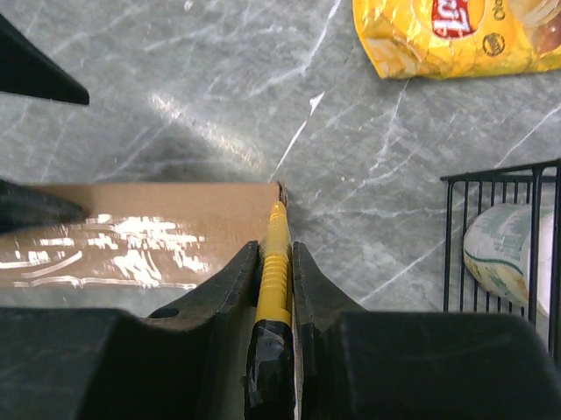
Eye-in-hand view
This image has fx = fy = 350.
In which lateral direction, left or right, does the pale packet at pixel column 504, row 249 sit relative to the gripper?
The answer is right.
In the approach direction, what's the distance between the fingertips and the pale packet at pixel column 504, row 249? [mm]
86 mm ahead.
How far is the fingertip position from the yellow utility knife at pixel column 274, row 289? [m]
Close to 0.043 m.
